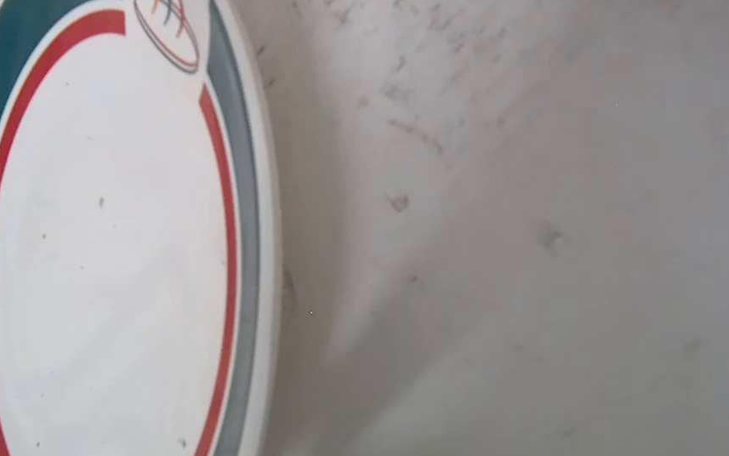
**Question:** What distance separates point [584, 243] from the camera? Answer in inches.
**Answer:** about 3 inches

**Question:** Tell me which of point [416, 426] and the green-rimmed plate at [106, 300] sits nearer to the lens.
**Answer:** point [416, 426]

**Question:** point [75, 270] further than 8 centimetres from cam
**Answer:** yes

